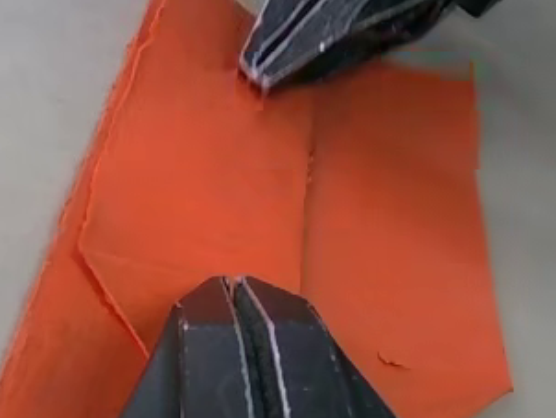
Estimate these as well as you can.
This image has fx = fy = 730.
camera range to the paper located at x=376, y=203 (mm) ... 133
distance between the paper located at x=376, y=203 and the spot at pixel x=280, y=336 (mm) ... 64
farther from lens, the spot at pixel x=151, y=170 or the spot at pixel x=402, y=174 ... spot at pixel x=402, y=174
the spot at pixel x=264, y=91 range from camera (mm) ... 137
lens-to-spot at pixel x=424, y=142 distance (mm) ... 150
